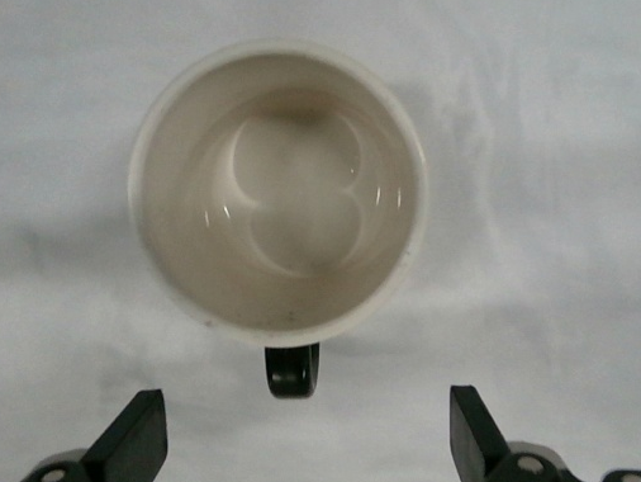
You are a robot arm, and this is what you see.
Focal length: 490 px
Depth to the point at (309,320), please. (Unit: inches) From the lens, the point at (309,320) is about 8 inches away.
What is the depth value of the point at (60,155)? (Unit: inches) The point at (60,155) lies at roughly 9 inches from the camera.
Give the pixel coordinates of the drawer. I can't spot any drawer.
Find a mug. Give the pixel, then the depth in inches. (278,193), 9 inches
